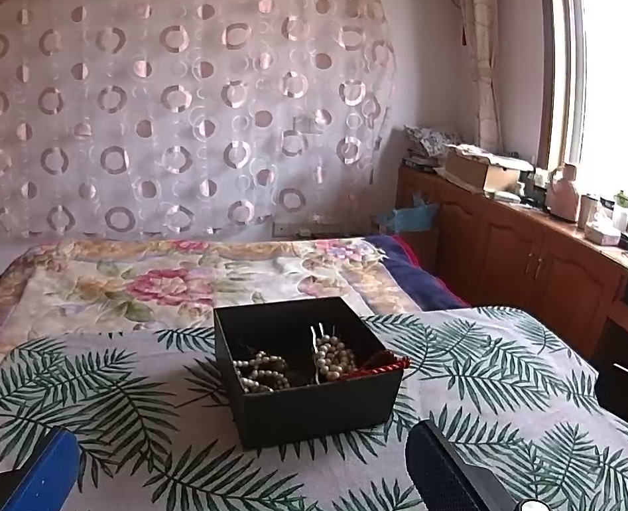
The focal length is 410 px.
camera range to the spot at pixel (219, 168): 2.08m.
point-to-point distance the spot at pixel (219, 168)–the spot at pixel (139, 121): 0.49m.
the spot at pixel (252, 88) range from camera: 1.99m.
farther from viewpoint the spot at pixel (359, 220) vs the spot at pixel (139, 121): The spot at pixel (359, 220).
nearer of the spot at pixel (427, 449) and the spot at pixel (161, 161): The spot at pixel (427, 449).
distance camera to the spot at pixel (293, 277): 1.30m.
